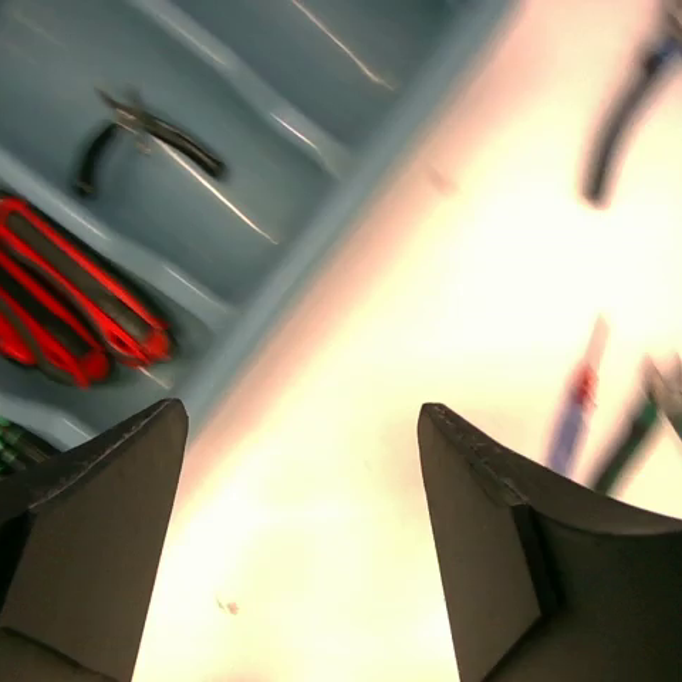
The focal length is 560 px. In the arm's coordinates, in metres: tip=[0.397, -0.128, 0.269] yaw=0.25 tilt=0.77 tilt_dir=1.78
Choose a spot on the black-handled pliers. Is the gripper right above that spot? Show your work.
Black-handled pliers: pixel (132, 117)
Where the gripper would land: (300, 332)
Error right in the image ≈ -0.107 m
Error up in the image ≈ 0.141 m
Image right, in the arm's axes = (cos(yaw), sin(yaw)) = (cos(0.25), sin(0.25)) = (0.969, 0.247)
Image up, in the arm's axes = (-sin(yaw), cos(yaw)) = (-0.247, 0.969)
Move = error right · image right + error up · image up = -0.107 · (0.969, 0.247) + 0.141 · (-0.247, 0.969) = (-0.139, 0.110) m
Goal = tip + move = (0.397, -0.128) + (-0.139, 0.110) = (0.258, -0.018) m
Length of the move = √((-0.139)² + 0.110²) = 0.177 m
Lined up (within 0.02 m)? 0.177 ≥ 0.02, so no
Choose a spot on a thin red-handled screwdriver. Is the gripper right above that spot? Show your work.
Thin red-handled screwdriver: pixel (571, 425)
Where the gripper would land: (300, 332)
Error right in the image ≈ 0.198 m
Error up in the image ≈ -0.066 m
Image right, in the arm's axes = (cos(yaw), sin(yaw)) = (cos(0.25), sin(0.25)) = (0.969, 0.247)
Image up, in the arm's axes = (-sin(yaw), cos(yaw)) = (-0.247, 0.969)
Move = error right · image right + error up · image up = 0.198 · (0.969, 0.247) + (-0.066) · (-0.247, 0.969) = (0.208, -0.015) m
Goal = tip + move = (0.397, -0.128) + (0.208, -0.015) = (0.605, -0.143) m
Length of the move = √(0.208² + (-0.015)²) = 0.209 m
Lined up (within 0.02 m)? 0.209 ≥ 0.02, so no
